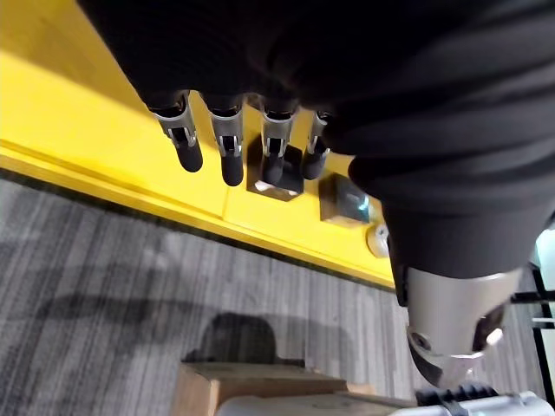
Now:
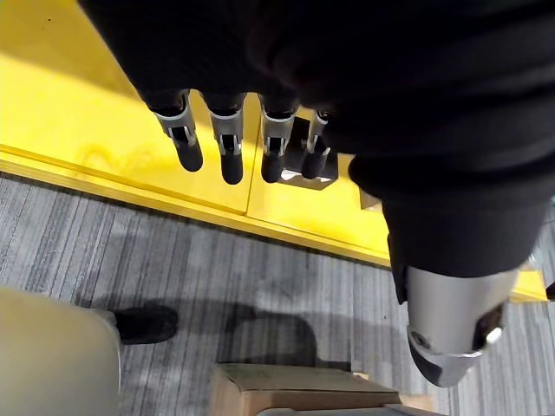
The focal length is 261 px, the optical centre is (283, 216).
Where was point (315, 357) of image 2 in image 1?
[273, 355]
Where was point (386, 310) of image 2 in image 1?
[336, 313]
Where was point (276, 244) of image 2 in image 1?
[242, 249]
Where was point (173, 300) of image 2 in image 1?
[139, 300]
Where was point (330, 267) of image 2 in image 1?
[290, 272]
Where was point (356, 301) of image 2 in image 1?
[312, 304]
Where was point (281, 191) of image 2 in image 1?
[254, 200]
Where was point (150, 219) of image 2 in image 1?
[120, 219]
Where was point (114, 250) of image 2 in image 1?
[80, 248]
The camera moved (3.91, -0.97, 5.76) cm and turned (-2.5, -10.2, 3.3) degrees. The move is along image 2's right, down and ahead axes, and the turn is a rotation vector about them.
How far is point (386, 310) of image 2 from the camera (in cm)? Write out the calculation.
Same point in image 1: (336, 313)
Lens distortion: small
Corrected for the turn = (336, 313) rotated by (2.5, 10.2, -3.3) degrees = (391, 301)
Disparity in y = 301 - 310 = -9 px, too small to triangulate
Depth by eye ≈ 74.0 cm
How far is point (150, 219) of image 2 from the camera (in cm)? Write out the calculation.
Same point in image 1: (120, 219)
Lens distortion: small
Corrected for the turn = (120, 219) rotated by (2.5, 10.2, -3.3) degrees = (179, 215)
Disparity in x = 179 - 150 = 29 px
Pixels from centre = 179 - 283 = -104 px
Depth = (focal length · move right - pixels from centre · move ahead) / disparity = (261 · 3.91 - (-104) · 5.76) / 29 = (1020.51 - (-599.04)) / 29 = 1619.55 / 29 = 55.8 cm
